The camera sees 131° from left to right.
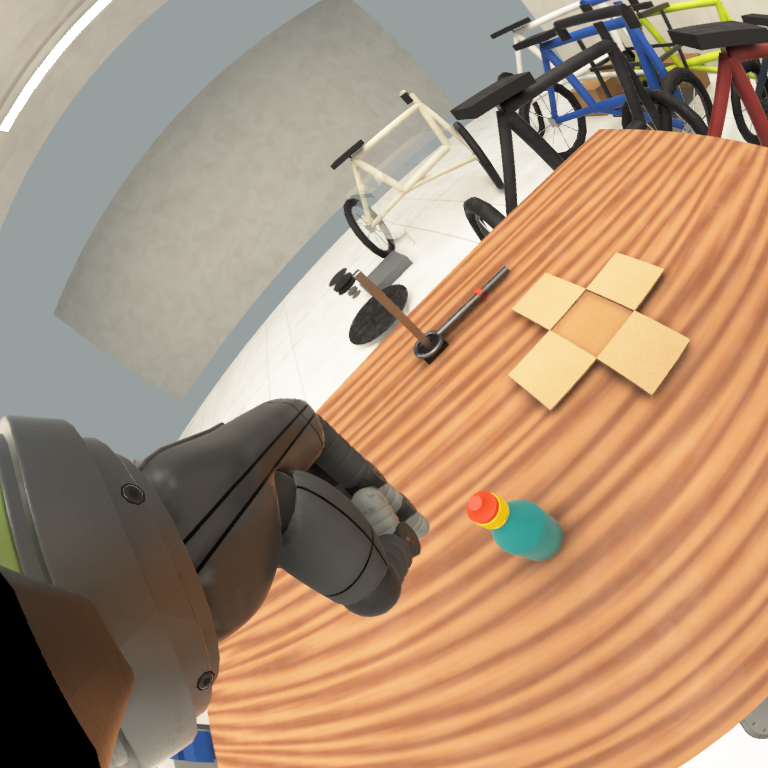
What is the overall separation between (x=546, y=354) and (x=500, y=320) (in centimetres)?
14.4

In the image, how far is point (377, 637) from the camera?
15.62 inches

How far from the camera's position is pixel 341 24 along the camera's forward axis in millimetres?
4217

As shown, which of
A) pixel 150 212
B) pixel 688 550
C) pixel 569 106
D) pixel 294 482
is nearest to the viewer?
pixel 294 482

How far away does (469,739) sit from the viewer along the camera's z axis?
8.95 inches

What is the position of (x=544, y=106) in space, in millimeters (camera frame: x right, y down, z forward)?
(2095, -3622, 2966)

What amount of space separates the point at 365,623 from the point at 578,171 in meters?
1.081

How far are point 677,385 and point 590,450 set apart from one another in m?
0.145

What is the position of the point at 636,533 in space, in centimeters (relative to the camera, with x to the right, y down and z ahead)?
(27.3, 16.2, 26.6)

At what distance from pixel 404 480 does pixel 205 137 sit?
7624 millimetres

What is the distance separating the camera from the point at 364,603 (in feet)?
0.252

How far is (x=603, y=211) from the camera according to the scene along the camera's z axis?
20.75 inches

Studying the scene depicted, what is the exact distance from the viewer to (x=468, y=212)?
52.68 inches

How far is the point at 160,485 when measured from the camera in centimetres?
5.0

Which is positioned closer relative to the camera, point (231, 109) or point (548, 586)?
point (548, 586)

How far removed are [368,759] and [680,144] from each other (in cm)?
135.0

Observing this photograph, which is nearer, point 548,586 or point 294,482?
point 294,482

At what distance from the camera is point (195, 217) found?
18.461 feet

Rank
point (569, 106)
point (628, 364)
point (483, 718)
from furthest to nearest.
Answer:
point (569, 106) → point (628, 364) → point (483, 718)

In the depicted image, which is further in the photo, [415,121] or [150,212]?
[415,121]

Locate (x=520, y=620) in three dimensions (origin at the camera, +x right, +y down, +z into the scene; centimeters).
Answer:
(15.7, 27.3, 29.8)

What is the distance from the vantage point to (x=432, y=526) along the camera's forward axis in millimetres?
455

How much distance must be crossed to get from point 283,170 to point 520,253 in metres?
7.022
